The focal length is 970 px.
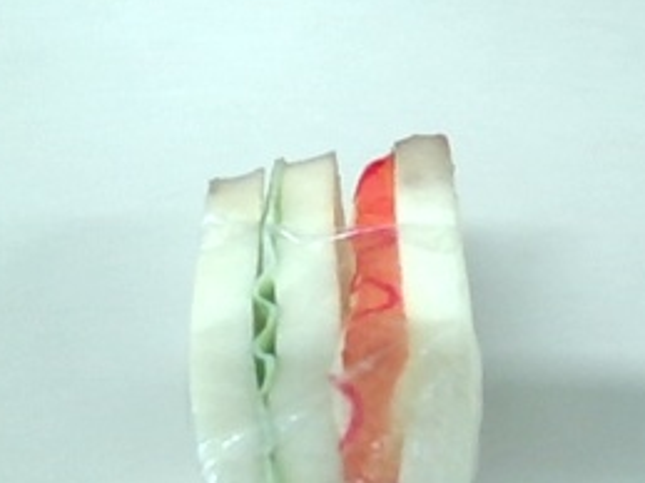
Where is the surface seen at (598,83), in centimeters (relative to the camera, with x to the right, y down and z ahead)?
(7.9, -4.5, 27.3)

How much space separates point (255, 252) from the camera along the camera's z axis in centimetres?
14.0

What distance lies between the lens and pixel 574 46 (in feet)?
0.90

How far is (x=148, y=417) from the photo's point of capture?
28.7 cm

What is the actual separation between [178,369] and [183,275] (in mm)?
28

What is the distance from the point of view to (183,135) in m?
0.28

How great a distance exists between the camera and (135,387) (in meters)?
0.29

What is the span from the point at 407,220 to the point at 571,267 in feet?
0.49

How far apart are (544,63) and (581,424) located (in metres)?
0.10

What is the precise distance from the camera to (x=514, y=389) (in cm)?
27.7

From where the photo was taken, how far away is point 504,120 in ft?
0.91

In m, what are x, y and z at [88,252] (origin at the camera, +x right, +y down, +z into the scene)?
(-0.067, 0.004, 0.288)

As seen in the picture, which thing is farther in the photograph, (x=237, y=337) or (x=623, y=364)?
(x=623, y=364)

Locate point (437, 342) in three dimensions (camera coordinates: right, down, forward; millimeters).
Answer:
(16, 14, 130)

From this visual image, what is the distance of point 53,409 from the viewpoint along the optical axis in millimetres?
290

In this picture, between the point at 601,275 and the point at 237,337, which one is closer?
the point at 237,337

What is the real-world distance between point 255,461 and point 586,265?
171 millimetres

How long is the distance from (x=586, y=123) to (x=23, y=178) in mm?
162

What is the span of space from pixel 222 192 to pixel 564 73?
6.17 inches

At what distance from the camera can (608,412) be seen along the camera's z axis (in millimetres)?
275

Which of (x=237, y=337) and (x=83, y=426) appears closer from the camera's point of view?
(x=237, y=337)
